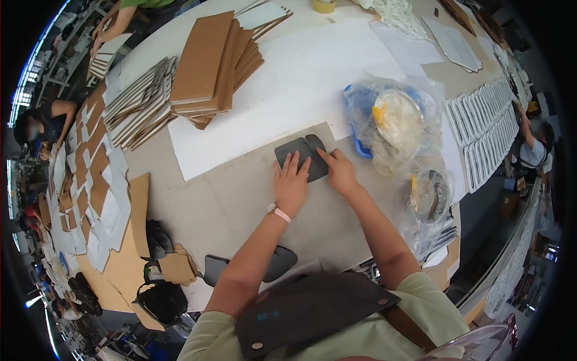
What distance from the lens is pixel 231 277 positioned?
0.30m

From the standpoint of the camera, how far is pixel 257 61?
46.6cm

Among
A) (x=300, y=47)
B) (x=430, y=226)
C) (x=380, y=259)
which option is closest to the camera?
(x=380, y=259)

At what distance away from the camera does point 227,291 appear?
276 mm

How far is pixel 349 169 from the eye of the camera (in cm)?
43.3

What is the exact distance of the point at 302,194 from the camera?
1.410ft

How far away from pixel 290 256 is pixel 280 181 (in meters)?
0.22

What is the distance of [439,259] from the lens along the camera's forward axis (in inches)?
20.10

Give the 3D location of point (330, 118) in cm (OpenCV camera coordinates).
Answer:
(13.4, -19.0, 49.6)

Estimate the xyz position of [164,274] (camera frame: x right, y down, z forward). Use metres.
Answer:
(-0.423, 0.319, 0.504)

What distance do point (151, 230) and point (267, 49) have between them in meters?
0.69

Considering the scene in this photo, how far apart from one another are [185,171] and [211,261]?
0.29 m

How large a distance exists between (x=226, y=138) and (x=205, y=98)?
16.6 cm

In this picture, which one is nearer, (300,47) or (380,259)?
(380,259)

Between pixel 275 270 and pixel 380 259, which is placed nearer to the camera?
pixel 380 259

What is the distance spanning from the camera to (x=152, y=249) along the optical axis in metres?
0.48

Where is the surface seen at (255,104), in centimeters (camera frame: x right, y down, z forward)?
(-8.2, -23.5, 50.5)

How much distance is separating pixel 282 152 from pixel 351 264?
0.40 m

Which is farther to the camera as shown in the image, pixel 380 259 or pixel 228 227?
pixel 228 227

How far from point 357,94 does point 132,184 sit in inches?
30.94

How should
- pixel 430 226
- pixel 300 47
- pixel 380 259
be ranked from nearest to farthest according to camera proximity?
pixel 380 259 < pixel 430 226 < pixel 300 47

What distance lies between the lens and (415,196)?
39.5 centimetres

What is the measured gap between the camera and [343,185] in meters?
0.43
